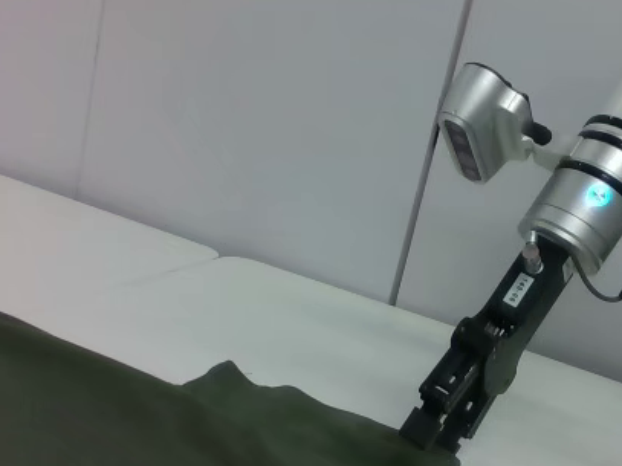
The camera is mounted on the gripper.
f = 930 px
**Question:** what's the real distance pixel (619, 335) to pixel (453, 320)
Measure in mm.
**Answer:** Approximately 144 millimeters.

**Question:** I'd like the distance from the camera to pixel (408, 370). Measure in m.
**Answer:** Somewhere near 0.707 meters.

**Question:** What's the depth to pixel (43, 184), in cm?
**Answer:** About 99.2 centimeters from the camera.

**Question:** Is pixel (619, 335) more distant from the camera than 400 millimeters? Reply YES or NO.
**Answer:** YES

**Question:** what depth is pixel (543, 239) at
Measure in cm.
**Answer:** Looks like 53.4 centimeters.

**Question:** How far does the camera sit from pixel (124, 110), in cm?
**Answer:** Looks like 93.7 centimeters.

